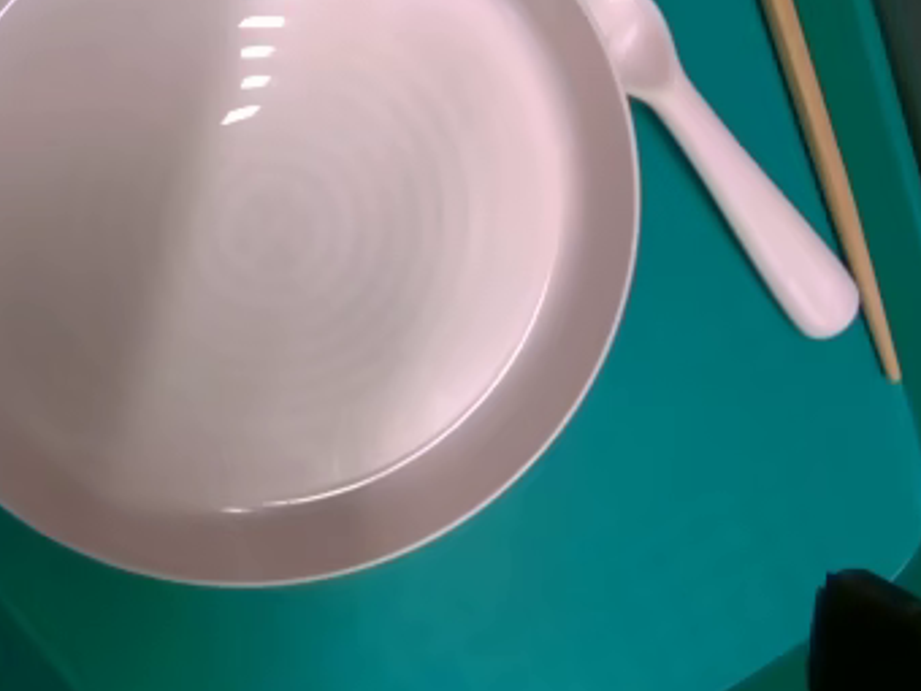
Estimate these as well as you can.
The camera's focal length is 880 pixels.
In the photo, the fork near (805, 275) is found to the right of the gripper.
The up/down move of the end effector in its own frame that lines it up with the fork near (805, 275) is 0.039 metres down.
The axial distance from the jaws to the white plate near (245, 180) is 0.142 metres.
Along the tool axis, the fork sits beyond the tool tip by 0.168 metres.
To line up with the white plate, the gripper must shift left.
